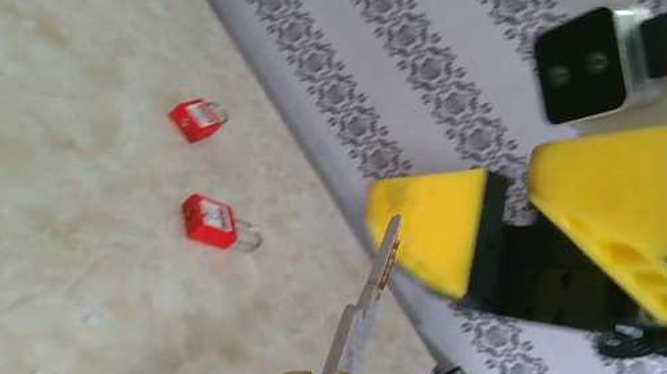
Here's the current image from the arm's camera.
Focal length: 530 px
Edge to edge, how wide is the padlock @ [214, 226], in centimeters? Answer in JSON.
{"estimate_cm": 4.3}
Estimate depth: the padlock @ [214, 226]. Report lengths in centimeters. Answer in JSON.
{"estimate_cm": 46.6}
